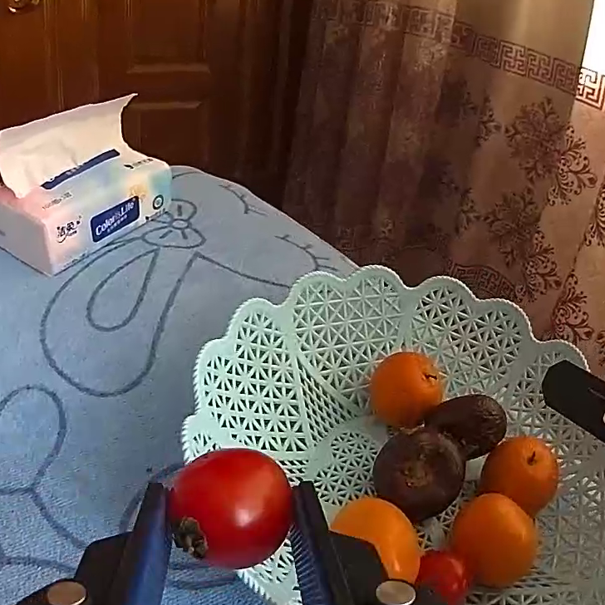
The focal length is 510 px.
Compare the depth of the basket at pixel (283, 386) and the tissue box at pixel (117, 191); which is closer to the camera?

Closer: the basket

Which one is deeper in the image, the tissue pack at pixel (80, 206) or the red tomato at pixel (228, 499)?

The tissue pack sits farther back.

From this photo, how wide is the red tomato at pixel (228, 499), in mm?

roughly 28 mm

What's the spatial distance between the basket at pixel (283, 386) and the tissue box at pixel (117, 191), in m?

It comes to 0.207 m.

